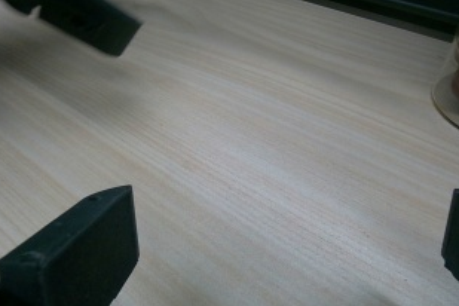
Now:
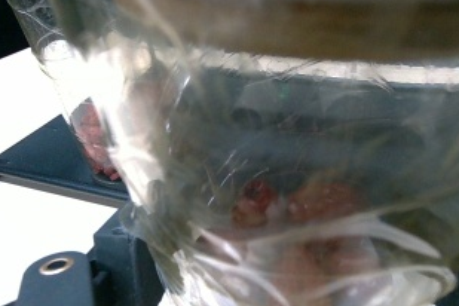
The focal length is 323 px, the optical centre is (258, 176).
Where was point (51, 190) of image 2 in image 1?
out of view
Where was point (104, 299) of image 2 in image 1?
on the gripper
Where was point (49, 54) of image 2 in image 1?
out of view
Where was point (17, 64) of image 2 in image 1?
out of view
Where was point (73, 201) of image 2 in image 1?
out of view
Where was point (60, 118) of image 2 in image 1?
out of view
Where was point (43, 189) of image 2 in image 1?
out of view
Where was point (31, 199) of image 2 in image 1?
out of view
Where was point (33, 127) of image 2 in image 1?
out of view
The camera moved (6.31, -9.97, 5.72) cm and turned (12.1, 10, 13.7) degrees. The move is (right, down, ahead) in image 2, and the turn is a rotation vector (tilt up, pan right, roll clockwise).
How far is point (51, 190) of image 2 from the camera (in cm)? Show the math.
Match in image 1: out of view, so can't triangulate
Depth ≈ 22.1 cm
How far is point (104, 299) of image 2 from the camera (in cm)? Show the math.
Match in image 1: it moves with the camera, so can't triangulate
Depth ≈ 6.7 cm
